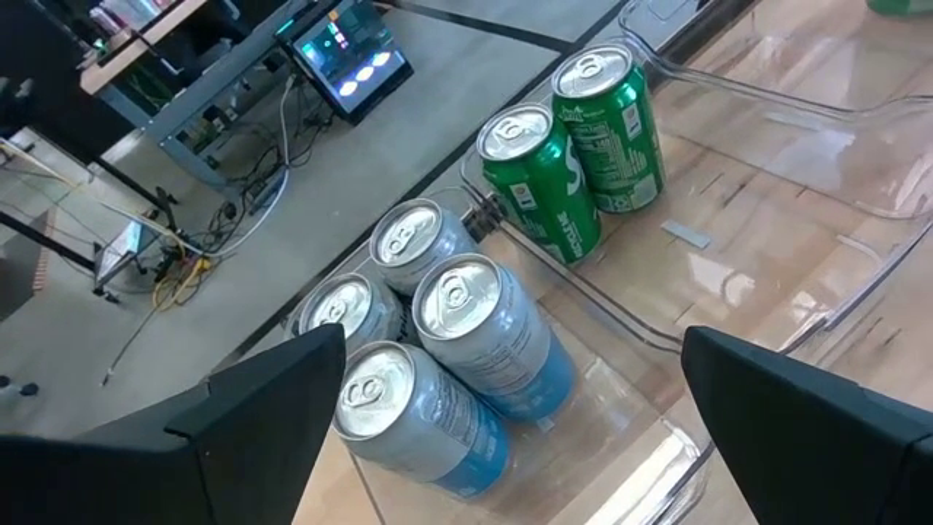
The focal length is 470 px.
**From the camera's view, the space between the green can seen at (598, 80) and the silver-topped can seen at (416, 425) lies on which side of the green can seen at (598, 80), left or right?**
left

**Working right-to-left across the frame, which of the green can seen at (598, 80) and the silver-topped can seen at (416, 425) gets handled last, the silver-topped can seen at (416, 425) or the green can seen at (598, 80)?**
the silver-topped can

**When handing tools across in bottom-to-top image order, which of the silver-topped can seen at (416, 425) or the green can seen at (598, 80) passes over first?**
the silver-topped can

